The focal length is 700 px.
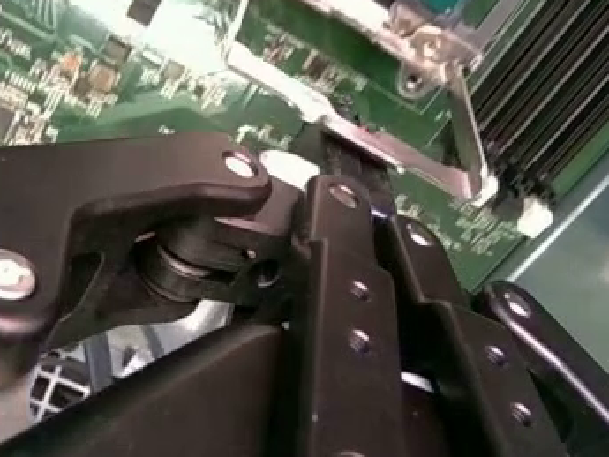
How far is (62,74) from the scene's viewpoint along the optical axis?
19.7 cm

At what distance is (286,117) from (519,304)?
0.10m

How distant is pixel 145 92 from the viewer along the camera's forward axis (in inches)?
7.87

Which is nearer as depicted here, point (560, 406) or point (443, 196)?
point (560, 406)

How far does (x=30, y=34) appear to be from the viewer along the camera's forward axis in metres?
0.19

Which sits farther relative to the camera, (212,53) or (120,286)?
(212,53)

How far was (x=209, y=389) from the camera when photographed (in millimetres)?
75

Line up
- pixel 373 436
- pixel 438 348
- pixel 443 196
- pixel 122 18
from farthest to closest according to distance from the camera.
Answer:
1. pixel 443 196
2. pixel 122 18
3. pixel 438 348
4. pixel 373 436

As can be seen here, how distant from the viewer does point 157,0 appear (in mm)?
184

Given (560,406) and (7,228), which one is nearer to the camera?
(7,228)

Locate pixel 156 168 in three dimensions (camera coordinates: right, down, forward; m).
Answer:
(-0.022, -0.009, 0.102)

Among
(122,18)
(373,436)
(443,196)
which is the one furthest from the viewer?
(443,196)

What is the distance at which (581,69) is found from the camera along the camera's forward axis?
195 millimetres

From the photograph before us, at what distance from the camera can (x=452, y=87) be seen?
0.20m

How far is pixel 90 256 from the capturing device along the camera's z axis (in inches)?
3.77

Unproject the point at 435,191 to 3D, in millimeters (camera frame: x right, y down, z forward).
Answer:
(41, -12, 220)

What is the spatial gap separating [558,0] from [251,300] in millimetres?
124

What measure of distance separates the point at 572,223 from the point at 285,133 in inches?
3.63

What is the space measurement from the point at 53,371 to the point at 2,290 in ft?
0.58

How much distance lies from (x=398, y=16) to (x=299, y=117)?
4.1cm

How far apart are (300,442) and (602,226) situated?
0.17 m

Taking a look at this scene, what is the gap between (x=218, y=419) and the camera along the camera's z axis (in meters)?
0.07

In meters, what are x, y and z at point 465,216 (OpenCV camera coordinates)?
(0.051, -0.004, 0.225)
